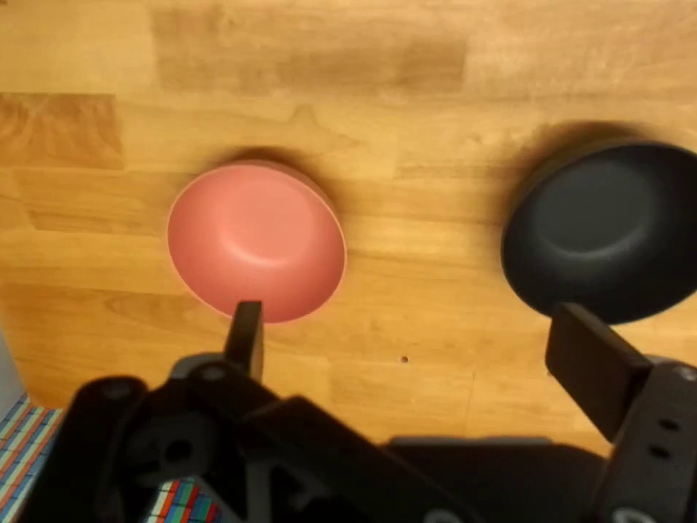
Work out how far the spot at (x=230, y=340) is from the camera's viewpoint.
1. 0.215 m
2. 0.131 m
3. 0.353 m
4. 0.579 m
2
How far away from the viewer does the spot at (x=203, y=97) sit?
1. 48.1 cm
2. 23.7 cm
1
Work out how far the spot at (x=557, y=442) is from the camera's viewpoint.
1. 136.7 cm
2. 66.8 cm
2
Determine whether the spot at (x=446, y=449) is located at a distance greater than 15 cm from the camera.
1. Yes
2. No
2
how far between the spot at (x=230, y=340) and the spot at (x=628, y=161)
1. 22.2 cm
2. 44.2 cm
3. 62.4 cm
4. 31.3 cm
2
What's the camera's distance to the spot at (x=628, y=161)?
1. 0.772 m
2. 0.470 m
2
